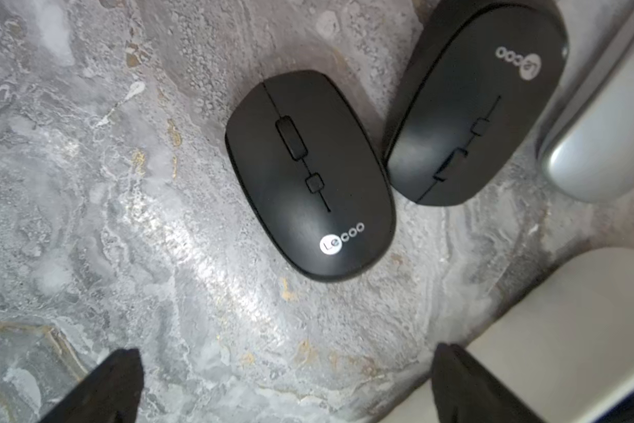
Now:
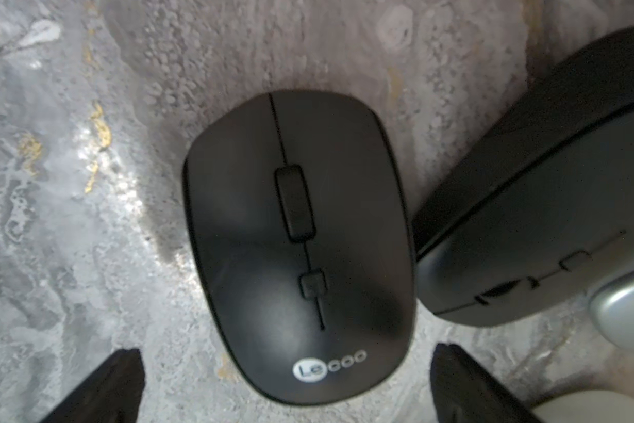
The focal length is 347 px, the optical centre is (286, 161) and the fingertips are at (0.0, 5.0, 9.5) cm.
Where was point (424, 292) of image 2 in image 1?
[399, 185]
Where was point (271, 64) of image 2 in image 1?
[261, 68]
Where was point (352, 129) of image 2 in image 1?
[313, 87]
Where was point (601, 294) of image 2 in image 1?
[544, 160]
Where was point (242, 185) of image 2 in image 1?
[259, 137]
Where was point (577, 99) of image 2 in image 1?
[442, 27]
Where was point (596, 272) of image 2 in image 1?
[514, 137]
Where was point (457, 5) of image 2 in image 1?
out of view
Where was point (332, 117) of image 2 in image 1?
[302, 84]
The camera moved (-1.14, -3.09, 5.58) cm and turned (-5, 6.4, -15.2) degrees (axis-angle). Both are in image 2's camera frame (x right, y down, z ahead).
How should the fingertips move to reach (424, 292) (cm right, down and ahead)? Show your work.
Same point in image 1: (399, 185)
Lens distortion: small
Without the rotation = (399, 185) rotated by (5, -6.4, 15.2) degrees = (352, 178)
Shift in y = 178 - 292 = -114 px
Pixels from centre = 178 - 161 = 17 px
Depth = (focal length * move down - pixels from centre * move ahead) / shift = (347 * (-3.09) - 17 * 5.58) / (-114) = (-1072.23 - 94.86) / (-114) = -1167.09 / (-114) = 10.2 cm
Right of the camera: about 4.1 cm
Down from the camera: about 3.6 cm
Offset = (right, down, depth) - fingertips = (4.1, 3.6, 10.2) - (0.0, 5.0, 9.5) = (4.1, -1.4, 0.7) cm
Between the fingers? maybe
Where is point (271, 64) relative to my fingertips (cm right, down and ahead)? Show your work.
Same point in image 1: (261, 68)
Lens distortion: small, but non-square pixels can throw off triangulation
Depth: about 9.0 cm
Right of the camera = (x - centre x) * depth / focal length = (271 - 286) * 9.0 / 347 = -0.4 cm
Down from the camera = (y - centre y) * depth / focal length = (64 - 161) * 9.0 / 347 = -2.5 cm
Offset = (right, down, depth) - fingertips = (-0.4, -2.5, 9.0) - (0.0, 5.0, 9.5) = (-0.4, -7.5, -0.5) cm
Between the fingers? no
